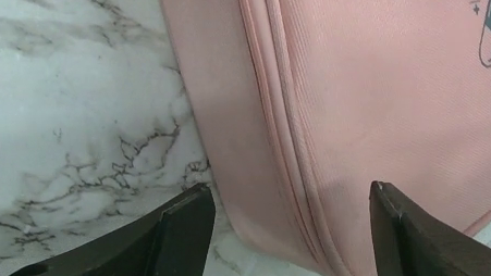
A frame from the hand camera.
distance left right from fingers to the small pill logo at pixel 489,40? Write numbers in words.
Right ten centimetres
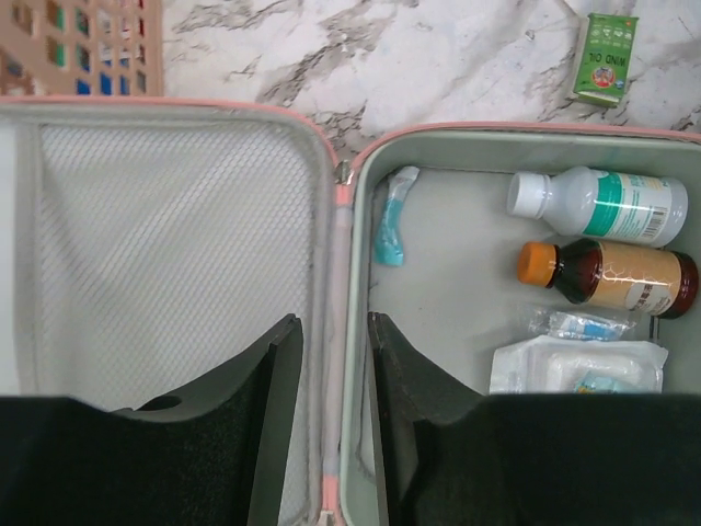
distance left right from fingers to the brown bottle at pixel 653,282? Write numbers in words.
Right nineteen centimetres
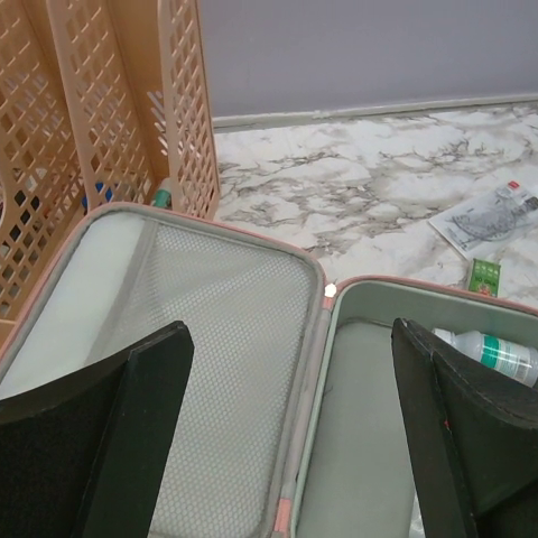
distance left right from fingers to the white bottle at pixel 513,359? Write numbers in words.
Right twenty centimetres
